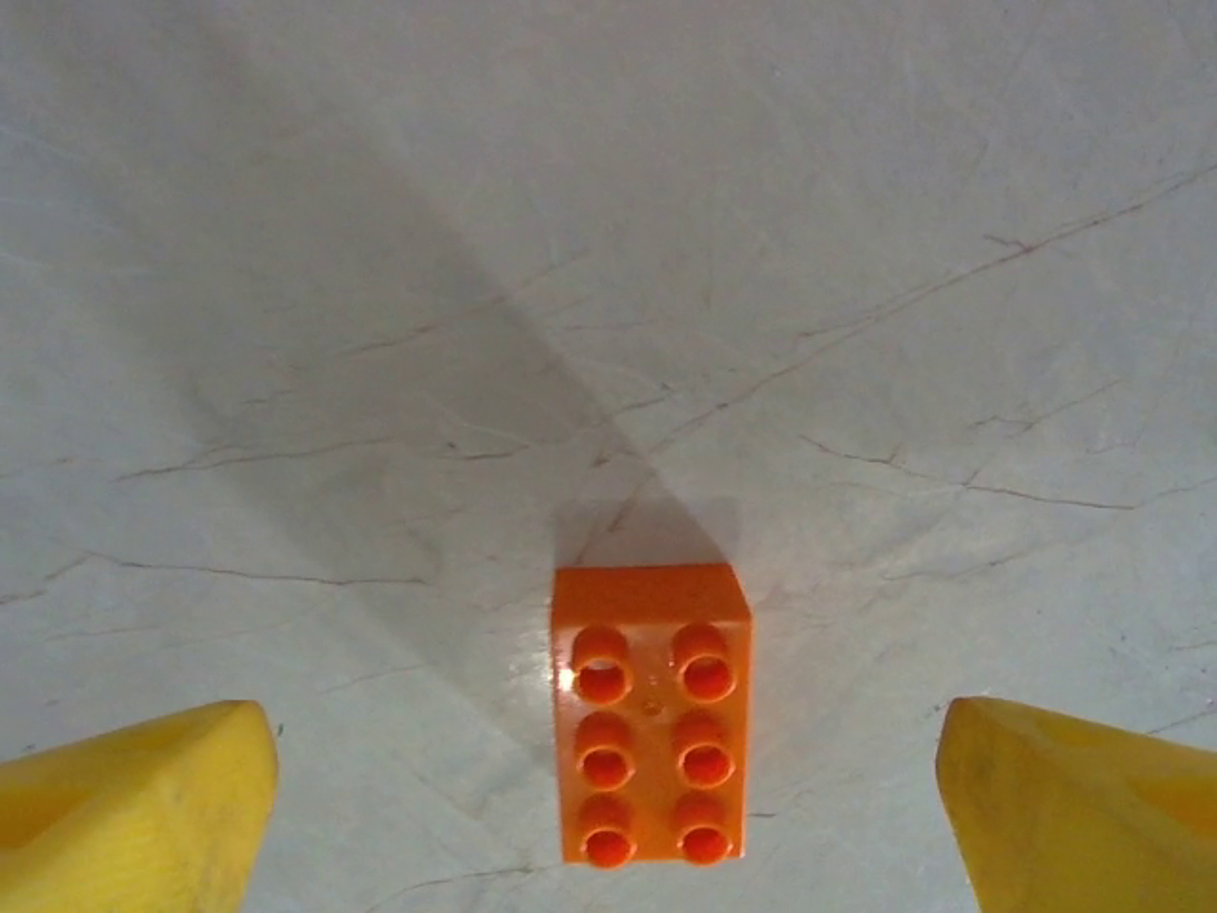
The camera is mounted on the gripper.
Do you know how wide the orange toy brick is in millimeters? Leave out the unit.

31

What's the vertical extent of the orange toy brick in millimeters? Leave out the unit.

23

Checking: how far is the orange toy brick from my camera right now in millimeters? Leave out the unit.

118

